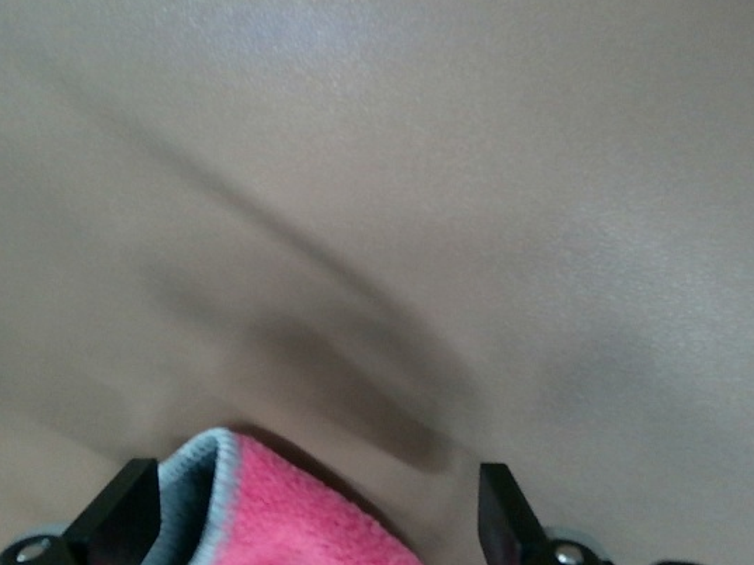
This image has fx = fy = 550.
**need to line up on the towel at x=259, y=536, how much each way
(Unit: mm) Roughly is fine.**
16 millimeters left and 6 millimeters down

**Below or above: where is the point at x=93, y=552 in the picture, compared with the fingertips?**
below

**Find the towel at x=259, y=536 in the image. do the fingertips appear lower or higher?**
higher

